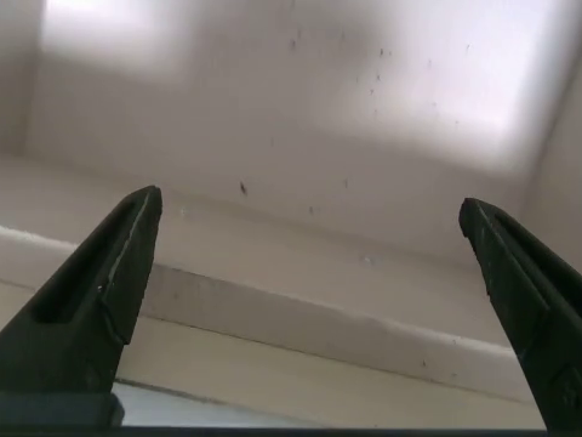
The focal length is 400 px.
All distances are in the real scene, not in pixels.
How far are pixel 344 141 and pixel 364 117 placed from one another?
0.021 meters

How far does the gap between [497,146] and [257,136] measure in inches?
6.39

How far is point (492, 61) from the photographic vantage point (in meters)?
0.259

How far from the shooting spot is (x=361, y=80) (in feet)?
0.860

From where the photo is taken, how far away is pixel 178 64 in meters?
0.250

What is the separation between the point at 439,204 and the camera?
272 millimetres

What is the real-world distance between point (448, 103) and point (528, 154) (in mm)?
63

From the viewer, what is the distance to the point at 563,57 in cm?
25.1

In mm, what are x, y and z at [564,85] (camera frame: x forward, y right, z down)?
(250, 173, -84)

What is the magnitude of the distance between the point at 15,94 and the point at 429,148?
0.262m

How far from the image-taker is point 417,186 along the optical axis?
0.888 ft

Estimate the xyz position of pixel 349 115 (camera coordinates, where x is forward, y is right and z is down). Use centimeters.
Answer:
(26.5, 3.9, -6.9)

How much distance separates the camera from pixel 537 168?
0.260 meters

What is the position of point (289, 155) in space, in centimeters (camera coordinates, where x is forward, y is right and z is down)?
(26.5, -0.1, -4.2)

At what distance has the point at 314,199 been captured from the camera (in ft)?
0.878

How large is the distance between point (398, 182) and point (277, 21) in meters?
0.131

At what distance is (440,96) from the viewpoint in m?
0.265

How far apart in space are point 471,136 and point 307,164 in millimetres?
113
